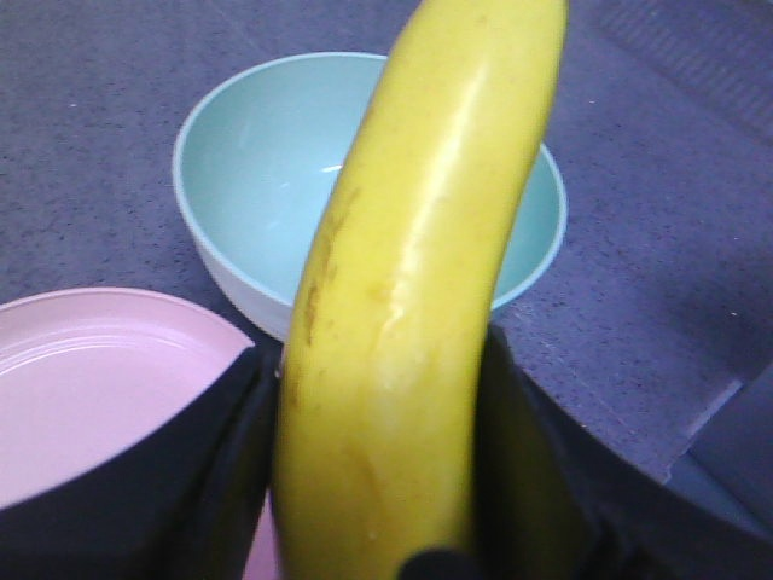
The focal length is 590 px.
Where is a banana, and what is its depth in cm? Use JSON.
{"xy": [371, 486], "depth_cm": 9.9}
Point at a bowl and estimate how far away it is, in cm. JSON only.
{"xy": [261, 145], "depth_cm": 36.0}
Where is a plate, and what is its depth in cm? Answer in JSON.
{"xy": [100, 363], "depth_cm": 30.1}
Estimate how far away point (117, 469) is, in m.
0.077
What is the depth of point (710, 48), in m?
0.663
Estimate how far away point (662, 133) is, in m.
0.536
